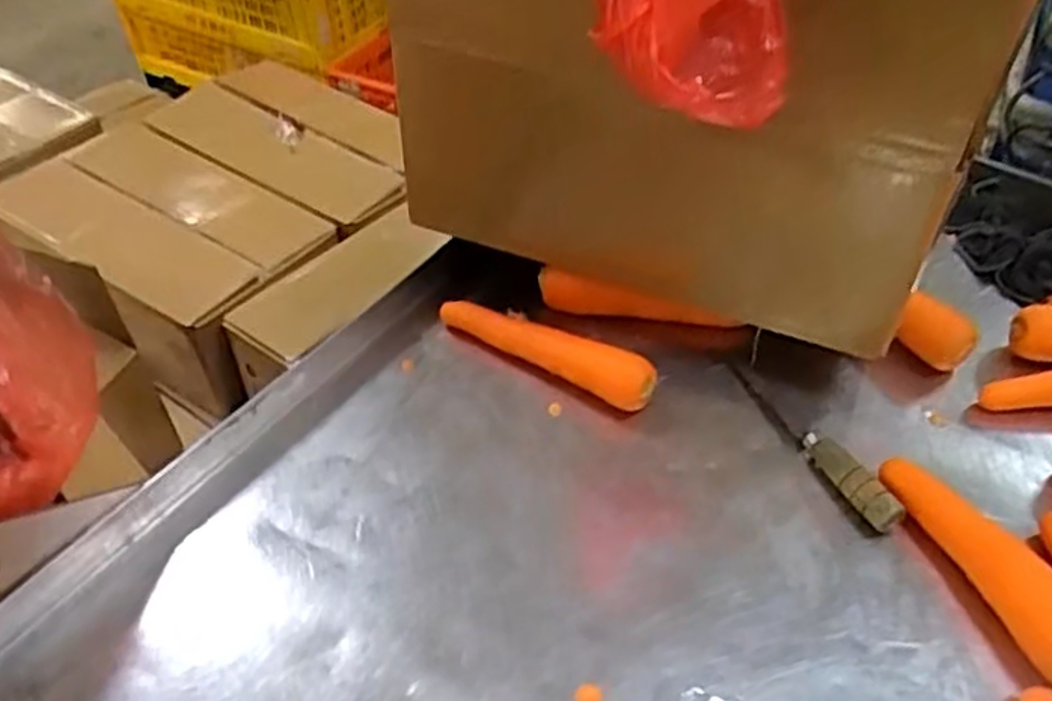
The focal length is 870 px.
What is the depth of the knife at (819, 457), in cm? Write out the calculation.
Opposite edges: (738, 364), (893, 530)
Physical size parallel to the image plane ≈ 18.2 cm
Size in pixels = √((893 − 738)² + (530 − 364)²) = 227 px
Depth = focal length × physical size / size in pixels = 870 × 18.2 / 227 = 69.8 cm
